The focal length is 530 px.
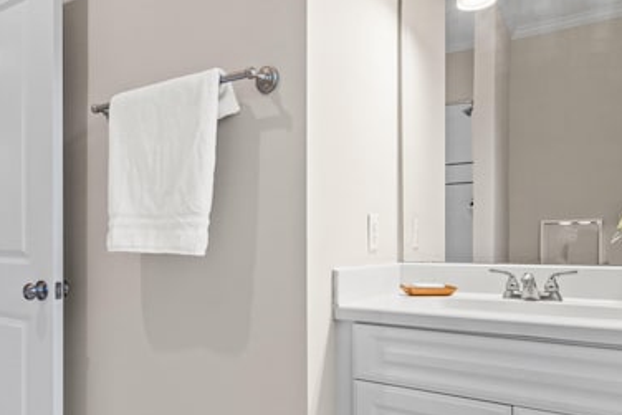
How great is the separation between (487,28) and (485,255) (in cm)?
76

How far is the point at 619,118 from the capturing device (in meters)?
1.74

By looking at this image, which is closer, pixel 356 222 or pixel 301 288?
pixel 301 288

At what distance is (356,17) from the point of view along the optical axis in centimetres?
168

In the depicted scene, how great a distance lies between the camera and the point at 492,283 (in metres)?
1.85

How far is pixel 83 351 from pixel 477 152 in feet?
4.95

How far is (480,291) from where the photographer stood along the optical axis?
1862mm

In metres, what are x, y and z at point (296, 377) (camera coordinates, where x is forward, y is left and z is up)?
(1.34, 0.04, -0.43)

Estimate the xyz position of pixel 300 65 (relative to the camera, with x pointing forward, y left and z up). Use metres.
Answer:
(1.38, 0.03, 0.35)

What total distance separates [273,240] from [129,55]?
80 cm

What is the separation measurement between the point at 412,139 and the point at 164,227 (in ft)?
3.23

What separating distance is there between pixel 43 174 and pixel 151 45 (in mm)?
534

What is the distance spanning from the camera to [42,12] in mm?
1675

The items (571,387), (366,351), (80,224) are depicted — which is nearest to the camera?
(571,387)

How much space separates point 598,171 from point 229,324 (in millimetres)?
1192

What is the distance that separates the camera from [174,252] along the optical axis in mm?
1396

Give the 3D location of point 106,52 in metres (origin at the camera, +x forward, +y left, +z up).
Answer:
(1.73, 0.68, 0.51)

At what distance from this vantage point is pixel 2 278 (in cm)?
173

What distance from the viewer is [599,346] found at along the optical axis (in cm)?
121

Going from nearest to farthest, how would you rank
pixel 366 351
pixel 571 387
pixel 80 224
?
1. pixel 571 387
2. pixel 366 351
3. pixel 80 224

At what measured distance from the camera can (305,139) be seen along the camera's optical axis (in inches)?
54.0

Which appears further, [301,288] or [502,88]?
[502,88]

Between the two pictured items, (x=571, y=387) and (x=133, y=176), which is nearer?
(x=571, y=387)
